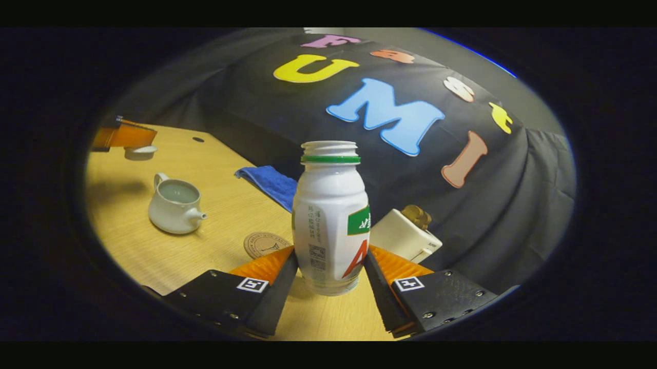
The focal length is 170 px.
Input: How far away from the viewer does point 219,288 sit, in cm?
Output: 6.2 cm.
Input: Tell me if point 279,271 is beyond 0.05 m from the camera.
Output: Yep.
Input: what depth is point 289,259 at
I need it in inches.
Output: 4.7 in.
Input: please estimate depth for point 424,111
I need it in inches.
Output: 17.4 in.
